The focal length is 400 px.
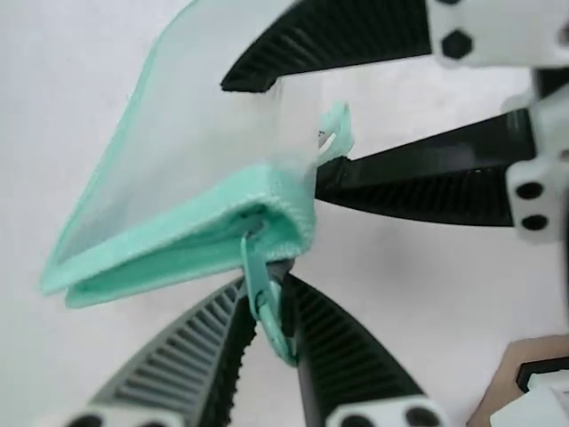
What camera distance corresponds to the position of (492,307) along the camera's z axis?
0.840 feet

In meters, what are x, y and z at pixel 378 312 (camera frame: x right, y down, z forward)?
(0.065, 0.069, 0.281)

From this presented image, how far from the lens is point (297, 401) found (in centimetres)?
30.9

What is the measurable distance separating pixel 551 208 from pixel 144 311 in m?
0.325

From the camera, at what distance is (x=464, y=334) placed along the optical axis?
0.866ft

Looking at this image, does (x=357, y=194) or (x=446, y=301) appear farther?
(x=446, y=301)

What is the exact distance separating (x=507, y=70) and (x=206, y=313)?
232 mm

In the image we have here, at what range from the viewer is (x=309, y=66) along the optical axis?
125mm

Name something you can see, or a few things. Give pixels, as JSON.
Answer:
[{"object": "pouch", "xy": [196, 170]}]

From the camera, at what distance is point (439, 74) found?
0.835 feet

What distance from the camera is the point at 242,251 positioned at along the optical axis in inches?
4.91

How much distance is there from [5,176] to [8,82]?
8.9 centimetres

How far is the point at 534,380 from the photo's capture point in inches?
9.79

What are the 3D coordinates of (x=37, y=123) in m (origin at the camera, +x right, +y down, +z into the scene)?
(-0.228, -0.083, 0.370)

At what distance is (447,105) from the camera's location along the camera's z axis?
25.5 centimetres

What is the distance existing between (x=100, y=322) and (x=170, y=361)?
0.322 meters

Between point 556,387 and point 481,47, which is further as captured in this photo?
point 556,387
